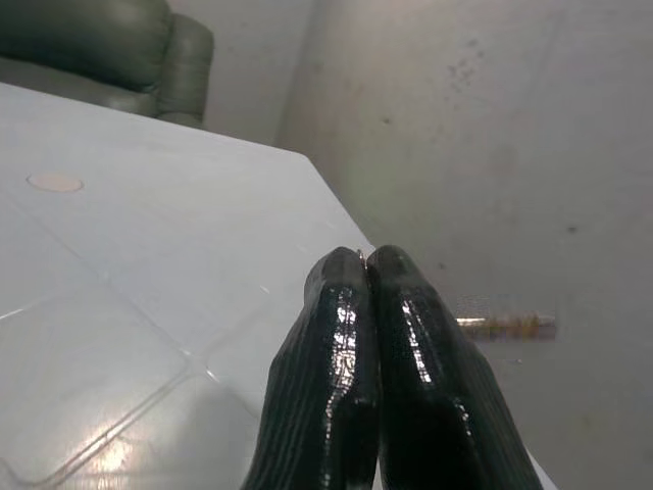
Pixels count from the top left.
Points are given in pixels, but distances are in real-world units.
A straight line from pixel x=210, y=405 to pixel x=26, y=299 would be 5.9 inches long.
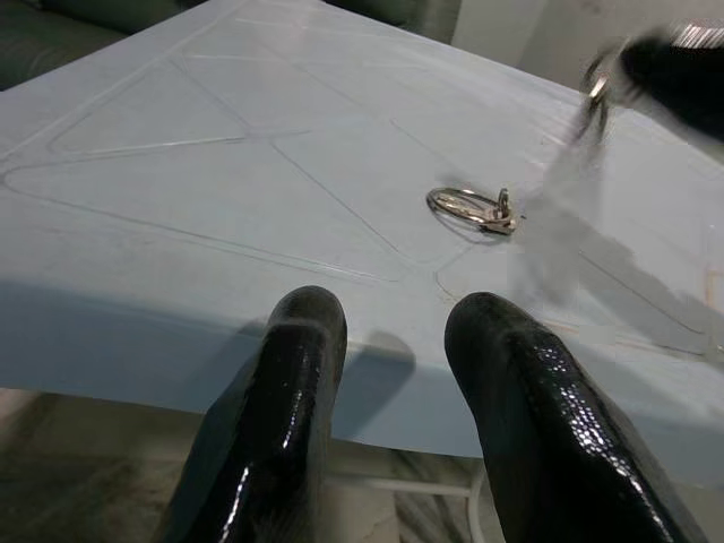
A straight line from pixel x=255, y=148 to pixel x=498, y=277 would be 5.0 inches long.
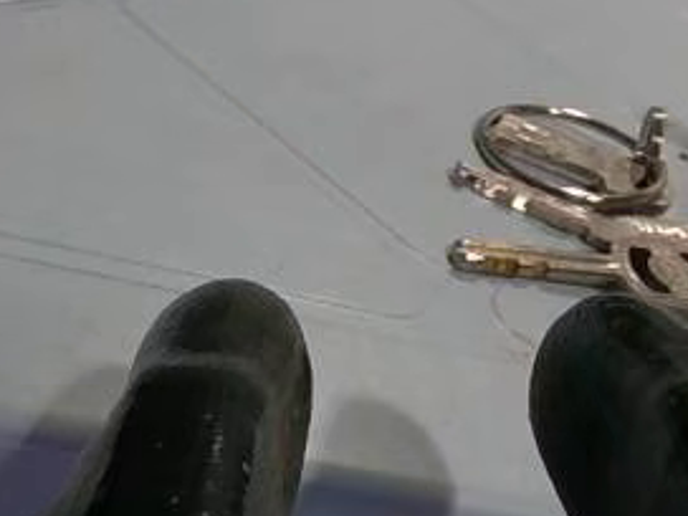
A straight line from pixel x=542, y=77 to pixel x=383, y=97 would be 2.4 inches long.
